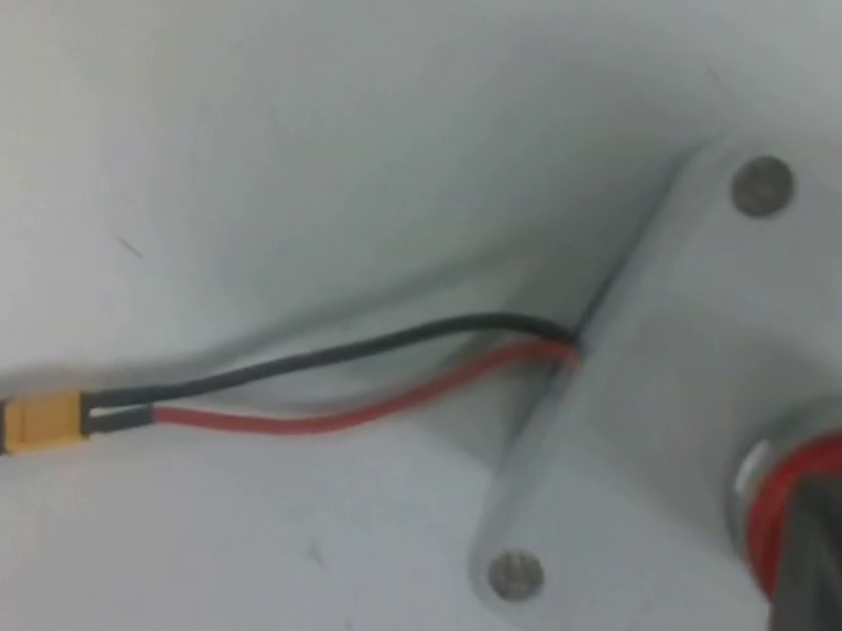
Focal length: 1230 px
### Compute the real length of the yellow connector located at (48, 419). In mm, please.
15

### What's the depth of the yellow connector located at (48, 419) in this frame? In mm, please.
237

